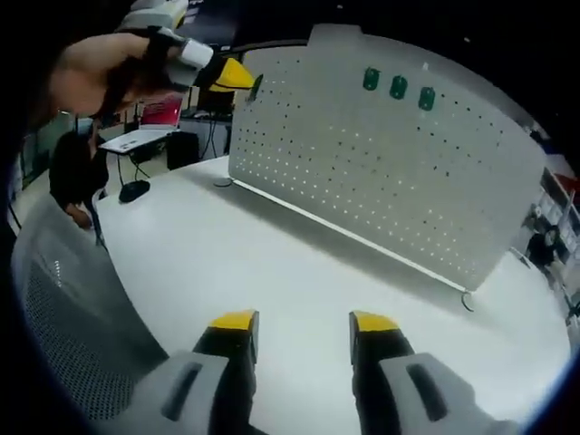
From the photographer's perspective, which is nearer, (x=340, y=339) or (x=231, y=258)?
(x=340, y=339)

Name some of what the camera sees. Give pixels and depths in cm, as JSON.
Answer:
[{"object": "hooks", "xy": [398, 87], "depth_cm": 23.3}, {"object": "table", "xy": [273, 273], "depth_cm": 28.0}, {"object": "pegboard", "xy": [389, 172], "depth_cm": 30.9}]

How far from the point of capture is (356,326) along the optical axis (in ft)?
0.29

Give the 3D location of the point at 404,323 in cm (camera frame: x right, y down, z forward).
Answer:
(15.8, 15.4, 23.4)

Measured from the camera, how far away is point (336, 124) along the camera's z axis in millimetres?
319

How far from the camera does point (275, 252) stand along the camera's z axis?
0.32 m

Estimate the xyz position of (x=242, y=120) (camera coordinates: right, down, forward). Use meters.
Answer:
(-0.148, -0.254, 0.414)

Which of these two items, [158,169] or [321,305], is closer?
[321,305]

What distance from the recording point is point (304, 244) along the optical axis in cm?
35.2

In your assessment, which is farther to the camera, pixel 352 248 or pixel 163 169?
pixel 163 169

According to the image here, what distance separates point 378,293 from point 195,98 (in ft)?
18.80

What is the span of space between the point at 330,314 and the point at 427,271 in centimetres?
25.4

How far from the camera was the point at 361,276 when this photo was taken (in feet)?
1.01

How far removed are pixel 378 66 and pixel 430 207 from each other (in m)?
0.27

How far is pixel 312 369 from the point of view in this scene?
0.17 meters

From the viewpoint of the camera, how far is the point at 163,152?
102.42 inches

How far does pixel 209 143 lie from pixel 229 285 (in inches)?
93.15

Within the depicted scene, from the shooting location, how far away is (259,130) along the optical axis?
404 mm
